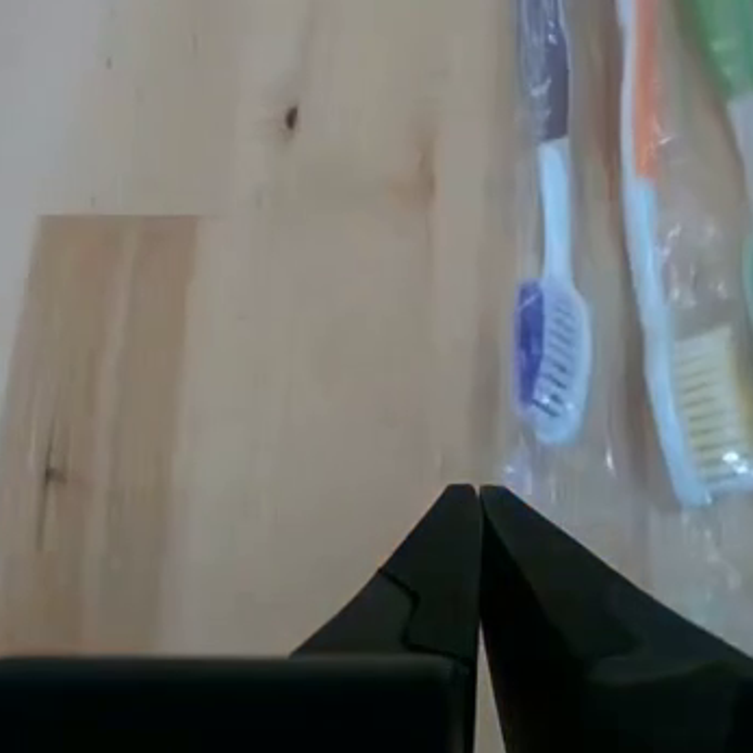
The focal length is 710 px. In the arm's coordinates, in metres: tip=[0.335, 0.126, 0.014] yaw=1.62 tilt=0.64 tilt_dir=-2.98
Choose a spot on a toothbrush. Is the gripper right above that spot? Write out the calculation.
Toothbrush: at (552, 326)
Going straight down, the gripper lands at: (477, 527)
Gap right in the image: about 0.016 m
Gap up in the image: about 0.039 m
Image right, in the arm's axes = (cos(yaw), sin(yaw)) = (cos(1.62), sin(1.62)) = (-0.049, 0.999)
Image up, in the arm's axes = (-sin(yaw), cos(yaw)) = (-0.999, -0.049)
Move = gap right * image right + gap up * image up = 0.016 * (-0.049, 0.999) + 0.039 * (-0.999, -0.049) = (-0.040, 0.014) m
New position = tip + move = (0.335, 0.126) + (-0.040, 0.014) = (0.295, 0.140) m
Distance to move = sqrt((-0.040)^2 + 0.014^2) = 0.042 m
Lined up (within 0.02 m)? 0.042 >= 0.02, so no
